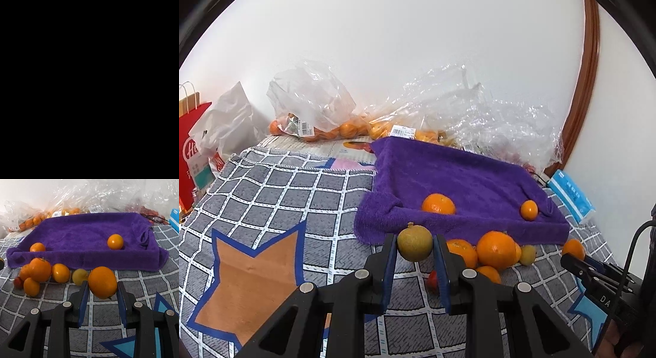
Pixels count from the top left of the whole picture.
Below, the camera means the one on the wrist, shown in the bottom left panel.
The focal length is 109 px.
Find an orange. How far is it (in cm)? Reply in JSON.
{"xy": [102, 282], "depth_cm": 10.0}
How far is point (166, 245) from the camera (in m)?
0.240
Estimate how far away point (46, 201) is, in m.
0.435
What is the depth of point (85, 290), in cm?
9.6
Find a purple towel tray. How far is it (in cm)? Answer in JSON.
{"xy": [82, 258], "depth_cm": 18.4}
